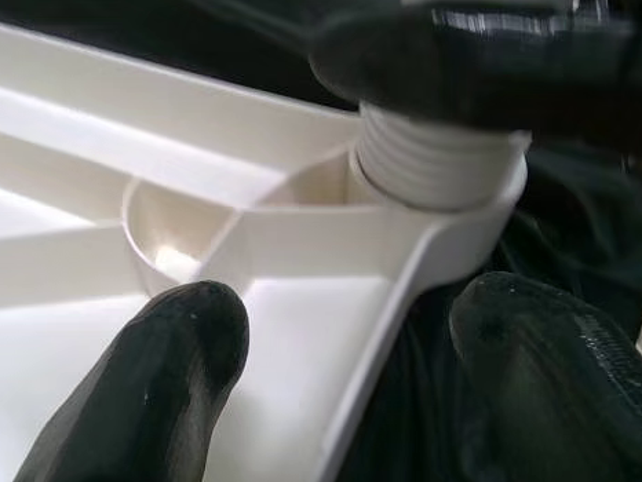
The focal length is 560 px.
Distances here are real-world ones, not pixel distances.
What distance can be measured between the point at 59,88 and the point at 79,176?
0.04 m

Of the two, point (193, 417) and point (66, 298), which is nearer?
point (193, 417)

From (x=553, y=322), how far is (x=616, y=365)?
0.033 feet

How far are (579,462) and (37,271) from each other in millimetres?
157

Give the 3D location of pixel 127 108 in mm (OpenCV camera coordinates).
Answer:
(-74, -51, 213)

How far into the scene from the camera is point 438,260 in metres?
0.17

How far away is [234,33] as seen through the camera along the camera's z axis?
26.2 centimetres

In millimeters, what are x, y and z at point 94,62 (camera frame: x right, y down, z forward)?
(-85, -67, 210)

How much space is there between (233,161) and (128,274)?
60 millimetres

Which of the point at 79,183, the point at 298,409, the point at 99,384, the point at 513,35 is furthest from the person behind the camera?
the point at 79,183

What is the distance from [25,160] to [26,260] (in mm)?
56

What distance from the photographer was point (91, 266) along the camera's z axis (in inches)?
6.63

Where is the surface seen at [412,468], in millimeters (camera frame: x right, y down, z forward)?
(24, 59, 143)

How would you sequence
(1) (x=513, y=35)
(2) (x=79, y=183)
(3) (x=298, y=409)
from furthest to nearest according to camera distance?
(2) (x=79, y=183) > (3) (x=298, y=409) > (1) (x=513, y=35)

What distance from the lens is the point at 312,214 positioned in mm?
166

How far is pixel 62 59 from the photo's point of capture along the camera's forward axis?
213 mm

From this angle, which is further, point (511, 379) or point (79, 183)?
point (79, 183)

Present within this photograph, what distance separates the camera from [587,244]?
207 millimetres

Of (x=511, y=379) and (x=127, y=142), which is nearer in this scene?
(x=511, y=379)

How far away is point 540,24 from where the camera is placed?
103 mm

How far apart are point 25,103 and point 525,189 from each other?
0.653 feet

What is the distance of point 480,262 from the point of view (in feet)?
0.60

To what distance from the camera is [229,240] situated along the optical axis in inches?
6.46
